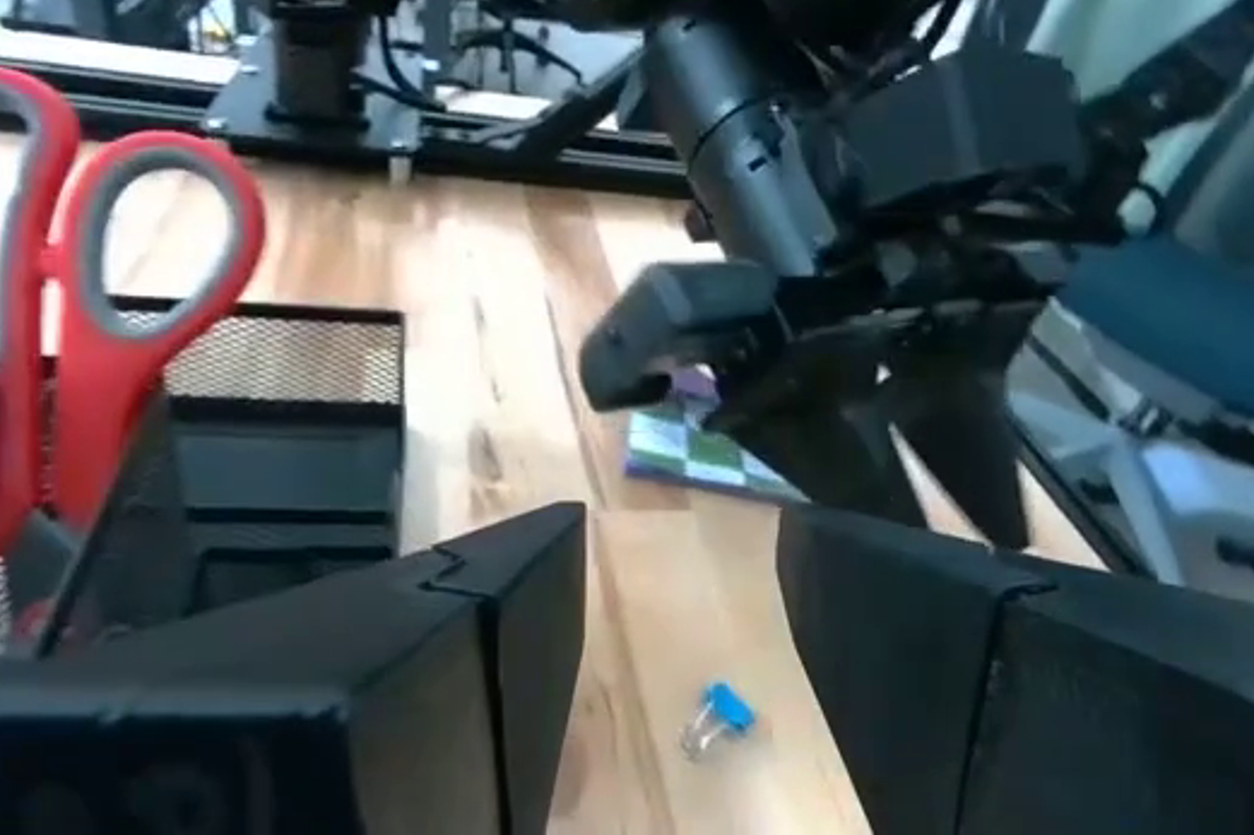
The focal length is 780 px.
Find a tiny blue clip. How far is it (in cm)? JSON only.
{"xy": [723, 718], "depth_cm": 24.1}
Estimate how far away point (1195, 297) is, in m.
1.413
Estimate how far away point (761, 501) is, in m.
0.326
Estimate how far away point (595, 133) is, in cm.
57.3
